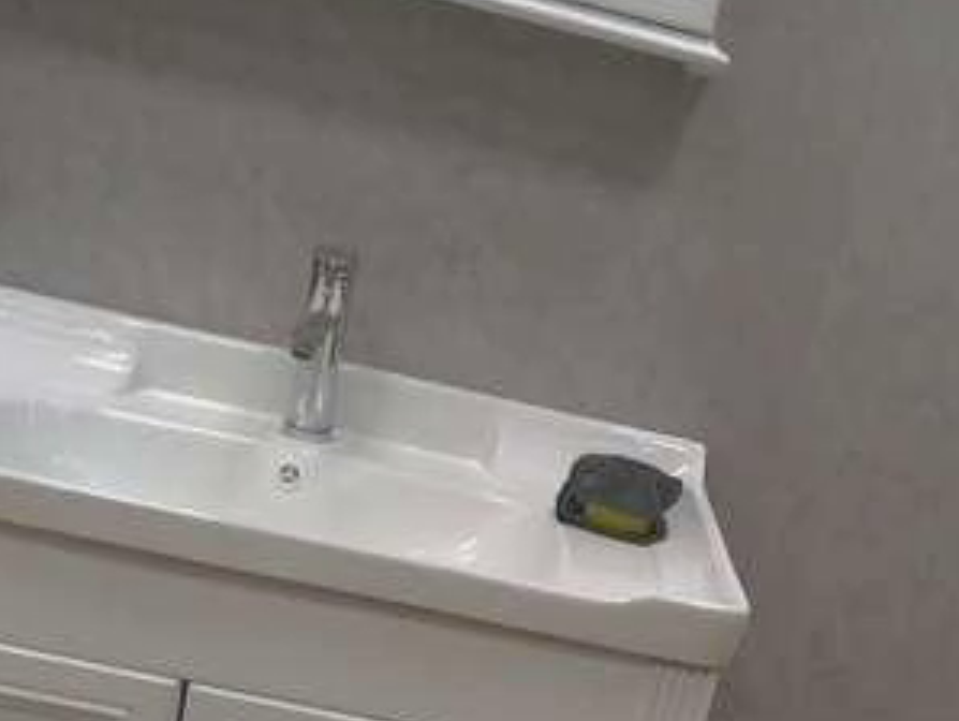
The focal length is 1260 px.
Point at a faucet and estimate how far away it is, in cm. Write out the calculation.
Location: (316, 336)
Edge pixels: (308, 435), (329, 246)
Size in pixels = sqrt((329 - 308)^2 + (435 - 246)^2) = 190 px
Physical size ≈ 18.3 cm
Distance = focal length * physical size / size in pixels = 1260 * 18.3 / 190 = 121.4 cm
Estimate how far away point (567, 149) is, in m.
1.218
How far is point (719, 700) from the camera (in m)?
1.375
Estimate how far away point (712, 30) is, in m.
1.095
